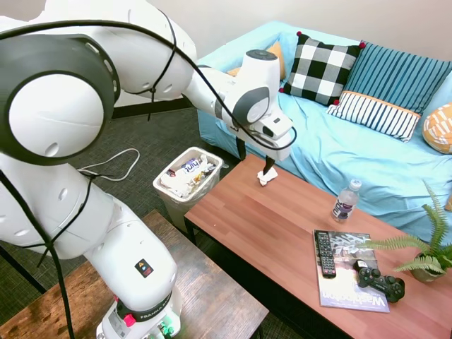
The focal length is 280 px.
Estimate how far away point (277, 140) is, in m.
0.658
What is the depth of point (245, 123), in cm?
56.8
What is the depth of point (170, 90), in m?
0.370
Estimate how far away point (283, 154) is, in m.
0.688
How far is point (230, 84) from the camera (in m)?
0.554
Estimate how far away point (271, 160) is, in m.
0.756
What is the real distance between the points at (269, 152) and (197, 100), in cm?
23.6
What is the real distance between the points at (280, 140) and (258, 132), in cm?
7.3
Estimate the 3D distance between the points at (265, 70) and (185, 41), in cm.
25.1
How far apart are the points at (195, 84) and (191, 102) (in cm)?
4.6
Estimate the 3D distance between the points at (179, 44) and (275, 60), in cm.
29.0
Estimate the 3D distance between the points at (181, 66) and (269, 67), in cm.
26.9
